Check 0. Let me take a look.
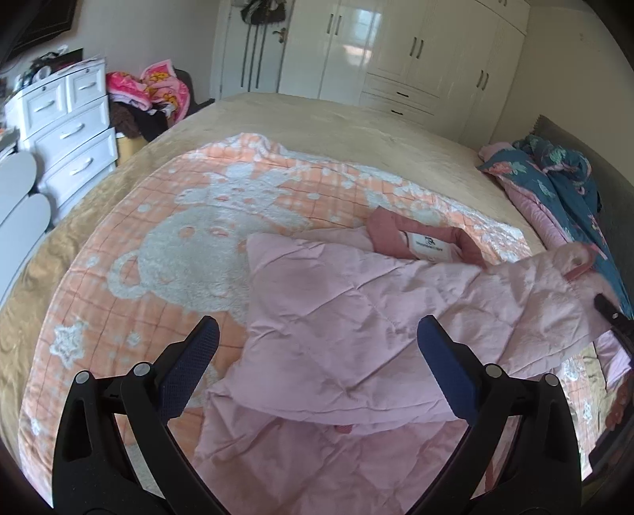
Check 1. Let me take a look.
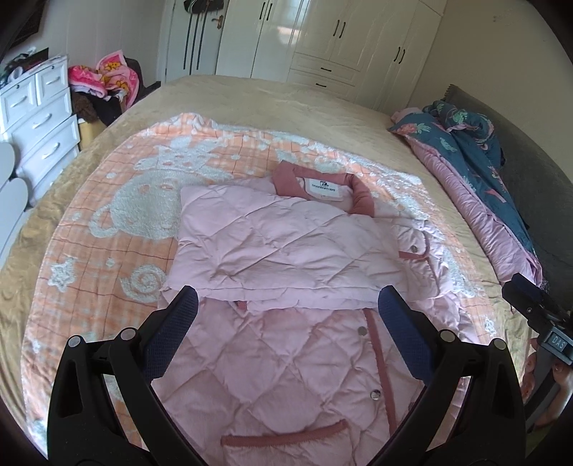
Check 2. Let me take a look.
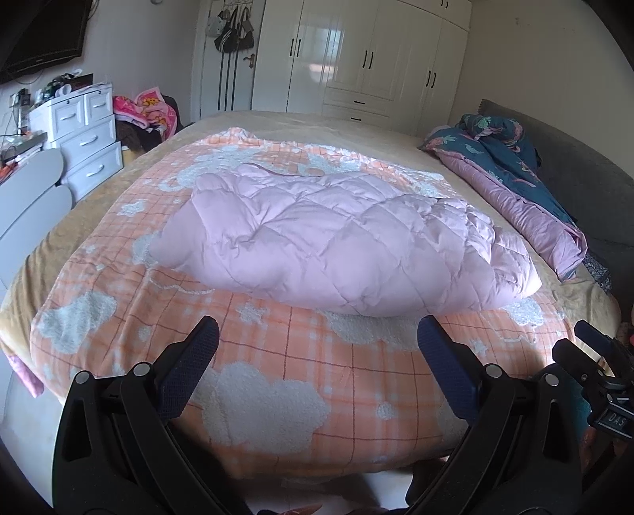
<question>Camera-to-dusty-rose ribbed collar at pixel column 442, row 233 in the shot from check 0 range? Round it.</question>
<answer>17 in</answer>
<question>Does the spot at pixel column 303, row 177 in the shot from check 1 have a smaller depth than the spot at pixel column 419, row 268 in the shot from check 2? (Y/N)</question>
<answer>N</answer>
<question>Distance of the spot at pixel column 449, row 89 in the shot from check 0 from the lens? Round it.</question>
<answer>72 in</answer>
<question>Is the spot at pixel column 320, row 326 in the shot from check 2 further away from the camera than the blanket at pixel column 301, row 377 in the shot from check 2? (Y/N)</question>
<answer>Y</answer>
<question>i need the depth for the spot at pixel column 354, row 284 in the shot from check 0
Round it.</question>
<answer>9 in</answer>
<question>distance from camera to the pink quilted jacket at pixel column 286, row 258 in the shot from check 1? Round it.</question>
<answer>11 in</answer>
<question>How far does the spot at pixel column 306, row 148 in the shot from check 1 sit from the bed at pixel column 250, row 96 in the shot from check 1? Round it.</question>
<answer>23 in</answer>
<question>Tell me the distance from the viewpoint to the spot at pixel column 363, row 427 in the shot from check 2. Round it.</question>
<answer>8 in</answer>
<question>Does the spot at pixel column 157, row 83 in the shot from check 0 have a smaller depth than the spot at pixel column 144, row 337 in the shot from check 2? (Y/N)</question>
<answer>N</answer>
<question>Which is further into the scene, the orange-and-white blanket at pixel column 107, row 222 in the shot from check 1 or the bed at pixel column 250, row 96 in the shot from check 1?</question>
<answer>the bed</answer>
